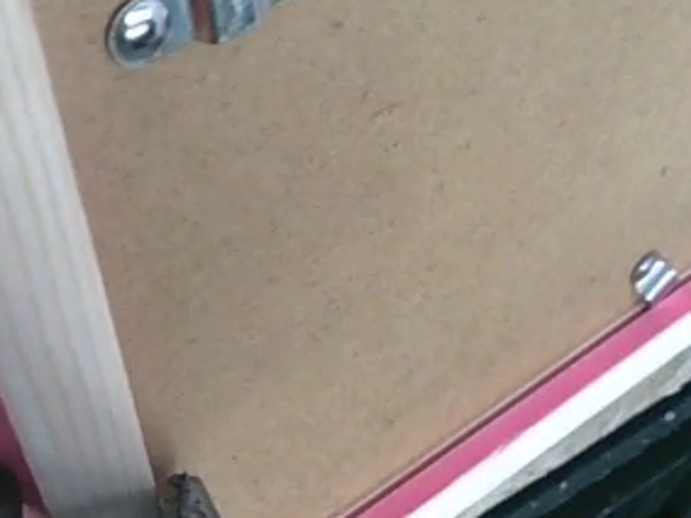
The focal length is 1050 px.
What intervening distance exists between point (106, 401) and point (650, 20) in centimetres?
10.0

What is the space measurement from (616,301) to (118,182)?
13.5cm

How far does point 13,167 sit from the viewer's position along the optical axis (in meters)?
0.099

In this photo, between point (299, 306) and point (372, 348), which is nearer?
point (299, 306)

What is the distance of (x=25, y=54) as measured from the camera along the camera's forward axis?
0.094 meters

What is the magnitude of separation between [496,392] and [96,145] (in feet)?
0.406

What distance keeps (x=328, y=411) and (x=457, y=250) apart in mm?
33

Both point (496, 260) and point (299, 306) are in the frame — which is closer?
point (299, 306)

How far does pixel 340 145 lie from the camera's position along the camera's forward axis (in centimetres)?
13.6

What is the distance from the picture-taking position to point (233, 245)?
13.3cm

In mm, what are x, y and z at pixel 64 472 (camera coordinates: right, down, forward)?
(-36, 28, 131)

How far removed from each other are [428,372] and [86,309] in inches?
3.35

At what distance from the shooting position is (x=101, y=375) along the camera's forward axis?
124 mm

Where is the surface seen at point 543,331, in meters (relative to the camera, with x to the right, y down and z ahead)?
(0.036, 0.014, 0.209)

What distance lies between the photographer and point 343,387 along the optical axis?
0.564ft

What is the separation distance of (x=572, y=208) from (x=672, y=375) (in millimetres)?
119

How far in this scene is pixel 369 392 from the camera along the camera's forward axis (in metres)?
0.179

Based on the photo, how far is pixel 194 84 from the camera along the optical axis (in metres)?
0.113

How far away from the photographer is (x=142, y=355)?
0.133 metres

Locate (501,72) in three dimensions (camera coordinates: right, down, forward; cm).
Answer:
(2.0, -2.5, 15.1)
